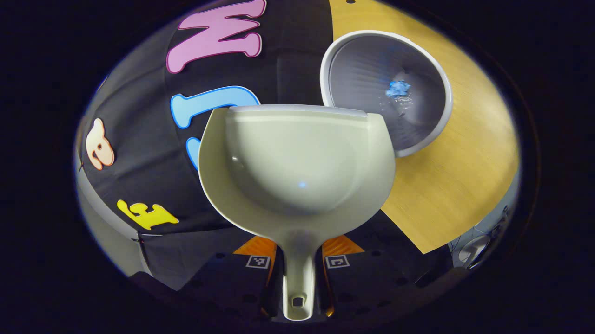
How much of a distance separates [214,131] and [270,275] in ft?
0.503

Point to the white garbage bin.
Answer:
(444, 93)

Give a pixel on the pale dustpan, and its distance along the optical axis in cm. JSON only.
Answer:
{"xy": [297, 162], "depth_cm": 15.0}

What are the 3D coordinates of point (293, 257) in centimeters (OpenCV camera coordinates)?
(-0.3, 7.6, 9.5)

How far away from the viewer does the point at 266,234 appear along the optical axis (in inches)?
4.24

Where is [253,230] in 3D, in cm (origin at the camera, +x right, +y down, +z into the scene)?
(-3.6, 5.7, 10.9)

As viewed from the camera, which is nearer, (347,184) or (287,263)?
(287,263)

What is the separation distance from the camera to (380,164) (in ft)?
0.437

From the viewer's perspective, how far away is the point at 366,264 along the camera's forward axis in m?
0.061

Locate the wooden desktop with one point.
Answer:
[446, 185]

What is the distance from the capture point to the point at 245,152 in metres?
0.150

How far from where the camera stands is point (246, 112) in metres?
0.143

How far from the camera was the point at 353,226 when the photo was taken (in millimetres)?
108

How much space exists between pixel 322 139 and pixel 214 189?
0.119 meters

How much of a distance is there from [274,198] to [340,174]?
7.4cm

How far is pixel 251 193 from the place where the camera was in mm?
148

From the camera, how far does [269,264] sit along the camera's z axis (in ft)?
0.223

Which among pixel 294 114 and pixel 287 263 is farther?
pixel 294 114

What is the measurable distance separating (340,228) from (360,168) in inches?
3.00
